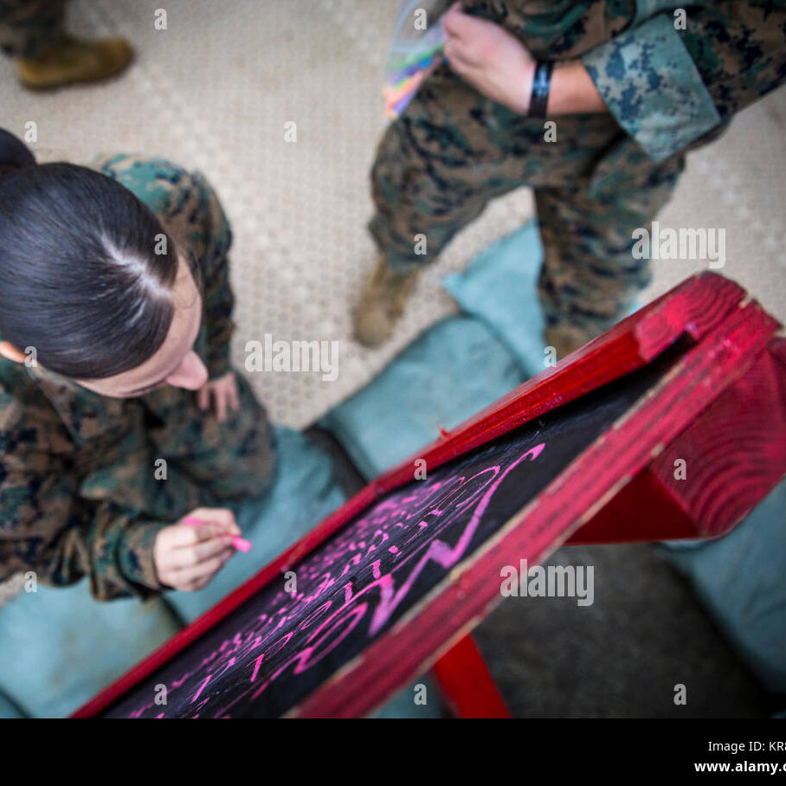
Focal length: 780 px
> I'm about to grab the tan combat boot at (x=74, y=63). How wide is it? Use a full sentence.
The width of the tan combat boot at (x=74, y=63) is 105 millimetres.
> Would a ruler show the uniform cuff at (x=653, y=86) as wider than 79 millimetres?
Yes.
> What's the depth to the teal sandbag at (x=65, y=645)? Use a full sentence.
The distance from the camera to the teal sandbag at (x=65, y=645) comes out to 1336 millimetres.
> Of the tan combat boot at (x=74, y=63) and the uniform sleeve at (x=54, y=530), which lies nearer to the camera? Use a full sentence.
Of the tan combat boot at (x=74, y=63) and the uniform sleeve at (x=54, y=530), the shallower in depth is the uniform sleeve.
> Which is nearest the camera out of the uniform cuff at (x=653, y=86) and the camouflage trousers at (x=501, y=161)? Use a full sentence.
Of the uniform cuff at (x=653, y=86) and the camouflage trousers at (x=501, y=161), the lower depth value goes to the uniform cuff.
